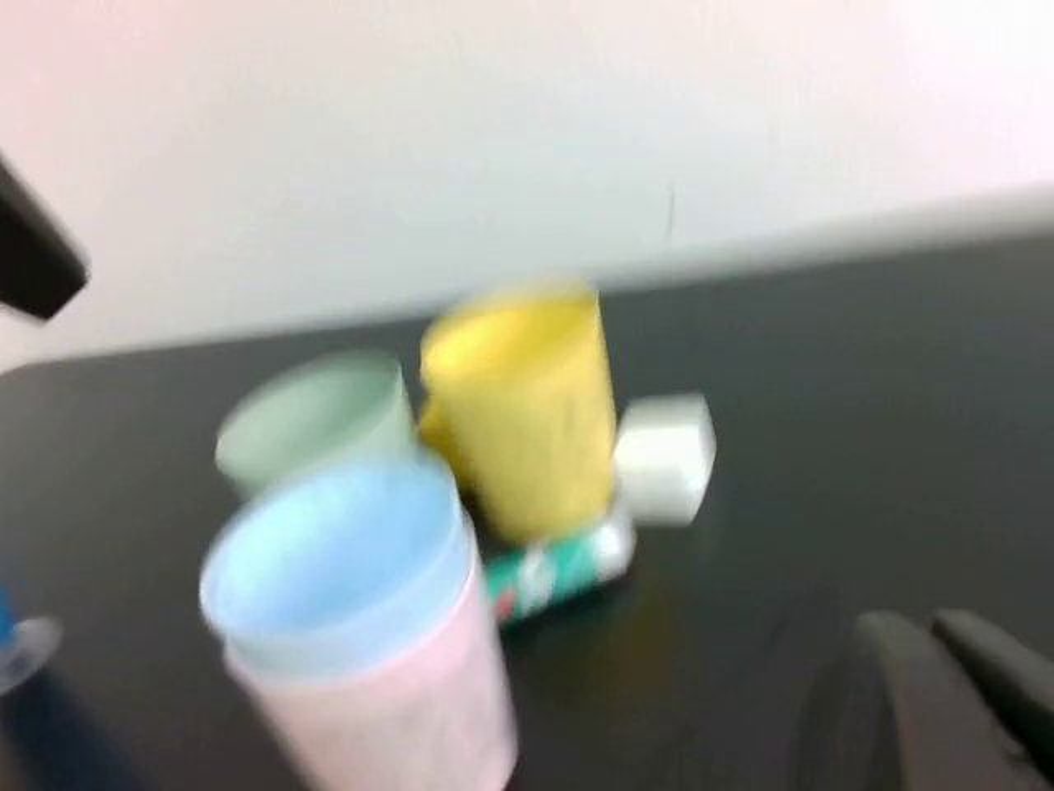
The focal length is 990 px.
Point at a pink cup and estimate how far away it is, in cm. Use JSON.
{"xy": [422, 720], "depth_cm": 27.9}
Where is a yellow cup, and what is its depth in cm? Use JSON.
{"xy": [550, 388], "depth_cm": 37.6}
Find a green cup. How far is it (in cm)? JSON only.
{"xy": [335, 407], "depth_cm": 43.7}
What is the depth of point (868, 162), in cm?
57.1
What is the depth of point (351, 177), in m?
0.659
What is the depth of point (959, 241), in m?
0.542
